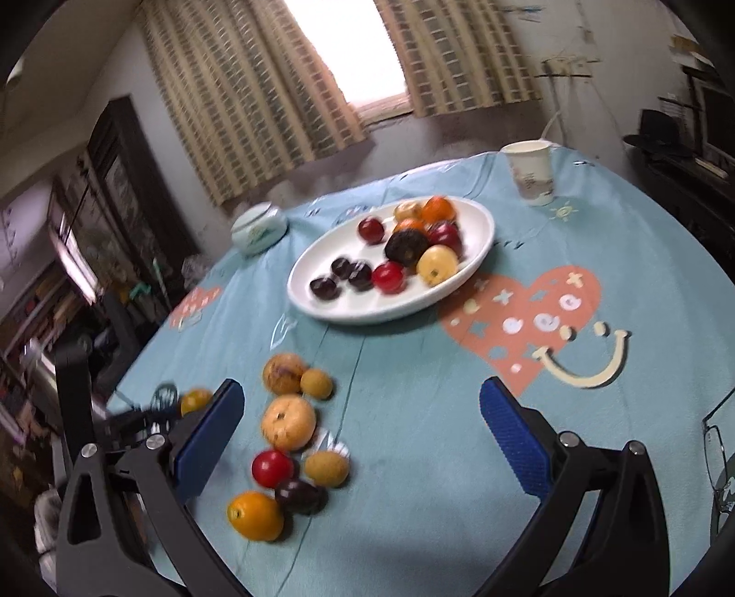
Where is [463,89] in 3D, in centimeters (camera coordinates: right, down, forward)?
(32.0, -67.7, 68.3)

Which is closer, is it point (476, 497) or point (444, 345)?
point (476, 497)

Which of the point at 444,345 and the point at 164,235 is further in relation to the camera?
the point at 164,235

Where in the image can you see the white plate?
(322, 303)

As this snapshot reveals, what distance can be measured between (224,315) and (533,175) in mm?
505

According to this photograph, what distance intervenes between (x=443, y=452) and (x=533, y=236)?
0.831 ft

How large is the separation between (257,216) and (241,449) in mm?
504

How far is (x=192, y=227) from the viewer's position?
4.890 ft

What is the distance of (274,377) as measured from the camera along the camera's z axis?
225 mm

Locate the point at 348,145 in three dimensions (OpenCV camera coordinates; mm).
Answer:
(-60, -594, 975)

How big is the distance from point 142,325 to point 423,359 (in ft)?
10.483

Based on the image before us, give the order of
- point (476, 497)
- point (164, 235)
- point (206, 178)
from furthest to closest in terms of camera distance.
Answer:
1. point (164, 235)
2. point (206, 178)
3. point (476, 497)

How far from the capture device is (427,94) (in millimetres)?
766

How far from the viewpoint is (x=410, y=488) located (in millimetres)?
142

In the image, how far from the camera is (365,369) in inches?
9.24

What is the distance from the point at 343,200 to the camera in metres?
0.619

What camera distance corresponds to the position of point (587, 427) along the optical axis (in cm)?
11.8

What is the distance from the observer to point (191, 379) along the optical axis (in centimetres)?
31.9
